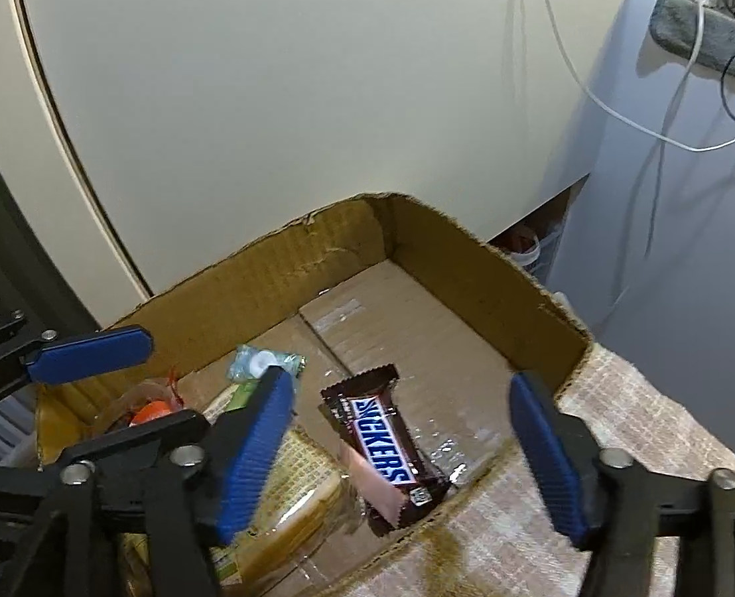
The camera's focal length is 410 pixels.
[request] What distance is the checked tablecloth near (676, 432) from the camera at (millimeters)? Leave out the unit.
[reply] 184
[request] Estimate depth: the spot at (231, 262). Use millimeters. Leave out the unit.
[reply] 228
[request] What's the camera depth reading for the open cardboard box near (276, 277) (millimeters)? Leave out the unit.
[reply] 250
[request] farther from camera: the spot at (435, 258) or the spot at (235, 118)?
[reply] spot at (435, 258)
